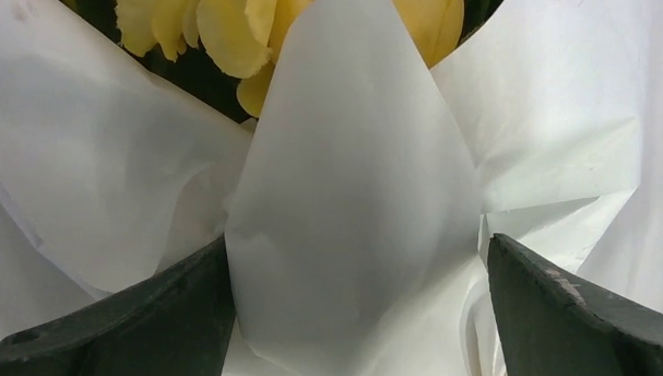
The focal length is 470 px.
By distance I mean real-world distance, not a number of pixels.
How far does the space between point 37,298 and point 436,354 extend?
108mm

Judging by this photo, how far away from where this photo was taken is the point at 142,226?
128 millimetres

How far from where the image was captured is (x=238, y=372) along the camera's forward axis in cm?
13.8

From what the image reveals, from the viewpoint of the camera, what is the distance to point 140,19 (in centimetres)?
11.4

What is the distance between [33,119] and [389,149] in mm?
82

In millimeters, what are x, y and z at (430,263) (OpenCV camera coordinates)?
(26, 20, 123)

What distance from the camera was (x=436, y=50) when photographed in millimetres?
135

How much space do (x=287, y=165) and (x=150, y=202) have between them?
0.041 metres

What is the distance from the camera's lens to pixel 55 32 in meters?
0.110

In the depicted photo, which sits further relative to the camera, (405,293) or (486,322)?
(486,322)

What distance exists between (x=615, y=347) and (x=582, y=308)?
14 mm

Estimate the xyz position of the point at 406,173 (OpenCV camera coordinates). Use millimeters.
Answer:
(19, -4, 114)

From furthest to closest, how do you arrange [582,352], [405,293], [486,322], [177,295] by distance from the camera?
1. [486,322]
2. [405,293]
3. [177,295]
4. [582,352]

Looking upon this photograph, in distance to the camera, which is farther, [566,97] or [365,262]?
[566,97]

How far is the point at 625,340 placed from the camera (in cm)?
6.6

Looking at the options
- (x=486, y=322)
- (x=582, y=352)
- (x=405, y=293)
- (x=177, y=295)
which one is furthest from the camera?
(x=486, y=322)

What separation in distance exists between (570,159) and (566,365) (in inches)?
3.16

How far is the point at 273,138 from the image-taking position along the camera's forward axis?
0.369 ft

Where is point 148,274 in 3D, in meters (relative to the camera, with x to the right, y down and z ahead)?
(-0.049, 0.023, 0.130)

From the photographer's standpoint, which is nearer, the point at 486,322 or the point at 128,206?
the point at 128,206

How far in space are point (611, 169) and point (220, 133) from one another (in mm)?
125

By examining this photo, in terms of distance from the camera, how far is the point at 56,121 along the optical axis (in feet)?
0.376

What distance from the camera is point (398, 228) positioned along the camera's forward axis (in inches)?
4.59
